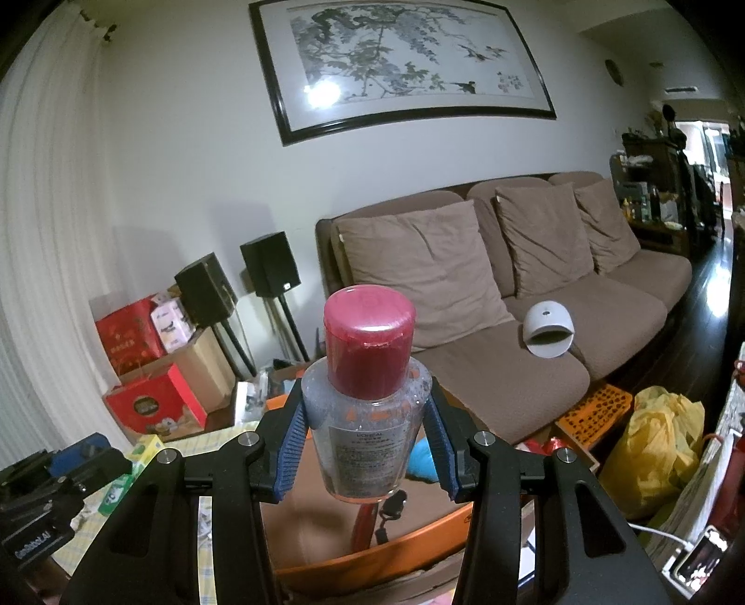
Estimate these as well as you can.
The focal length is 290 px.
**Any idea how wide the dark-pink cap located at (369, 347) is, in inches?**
Approx. 1.0 inches

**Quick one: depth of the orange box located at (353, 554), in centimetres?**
Approx. 16.0 centimetres

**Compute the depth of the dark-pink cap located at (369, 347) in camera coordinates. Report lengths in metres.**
Approx. 0.073 metres

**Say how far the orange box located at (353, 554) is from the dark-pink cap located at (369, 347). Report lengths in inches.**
Approx. 7.8 inches

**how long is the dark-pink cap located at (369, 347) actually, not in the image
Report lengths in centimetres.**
Approx. 3.5 centimetres

